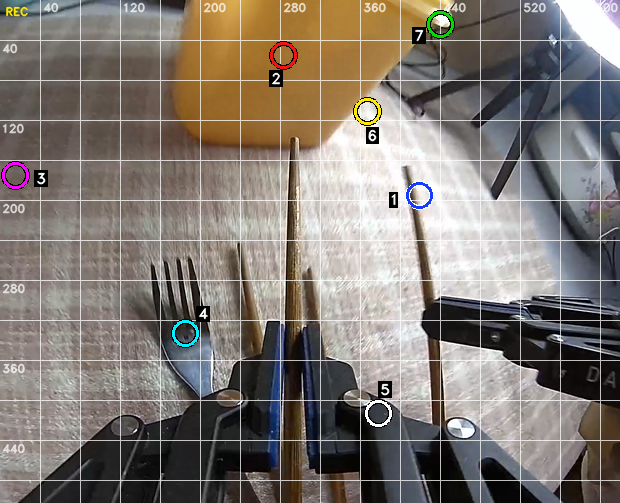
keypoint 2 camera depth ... 14.5 centimeters.
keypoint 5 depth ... 7.4 centimeters.
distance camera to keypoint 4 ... 14.9 centimeters.
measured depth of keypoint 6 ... 30.0 centimeters.
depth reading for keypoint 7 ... 13.8 centimeters.
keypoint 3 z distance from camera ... 13.2 centimeters.
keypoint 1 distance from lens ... 27.9 centimeters.
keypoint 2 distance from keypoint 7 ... 8.5 centimeters.
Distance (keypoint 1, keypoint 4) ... 22.0 centimeters.
